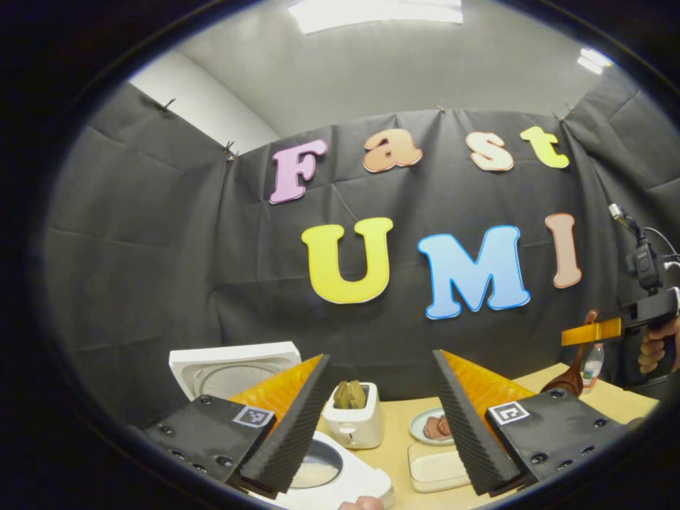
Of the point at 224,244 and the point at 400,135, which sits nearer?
the point at 400,135

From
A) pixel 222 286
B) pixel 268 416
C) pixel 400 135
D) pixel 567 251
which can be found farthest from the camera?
pixel 222 286

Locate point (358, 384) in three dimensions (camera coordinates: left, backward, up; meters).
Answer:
(-0.038, -0.554, -0.422)

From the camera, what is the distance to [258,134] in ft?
6.104

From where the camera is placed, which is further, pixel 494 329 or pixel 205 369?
pixel 494 329

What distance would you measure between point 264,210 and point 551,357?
4.640 ft

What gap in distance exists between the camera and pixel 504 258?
601 mm

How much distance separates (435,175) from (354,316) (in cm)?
64.9

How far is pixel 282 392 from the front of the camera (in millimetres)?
99

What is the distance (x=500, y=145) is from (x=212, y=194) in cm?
136.4

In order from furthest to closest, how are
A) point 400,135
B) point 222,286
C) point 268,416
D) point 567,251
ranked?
point 222,286
point 400,135
point 567,251
point 268,416

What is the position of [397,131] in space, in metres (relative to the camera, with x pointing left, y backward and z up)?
(-0.227, -0.828, 0.617)

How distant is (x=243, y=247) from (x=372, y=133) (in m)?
0.811

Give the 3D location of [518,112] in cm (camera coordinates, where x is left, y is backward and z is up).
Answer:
(-82.3, -62.8, 82.1)

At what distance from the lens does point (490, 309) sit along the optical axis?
0.599 metres

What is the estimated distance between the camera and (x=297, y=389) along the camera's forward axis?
105 mm

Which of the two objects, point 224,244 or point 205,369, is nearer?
point 205,369

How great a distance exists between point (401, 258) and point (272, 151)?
90.4 centimetres

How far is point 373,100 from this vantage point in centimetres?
171.8

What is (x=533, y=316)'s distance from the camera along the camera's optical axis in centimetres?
54.2

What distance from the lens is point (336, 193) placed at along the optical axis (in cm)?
86.9

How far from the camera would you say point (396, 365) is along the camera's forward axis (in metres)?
0.690

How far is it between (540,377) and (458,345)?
1.260ft
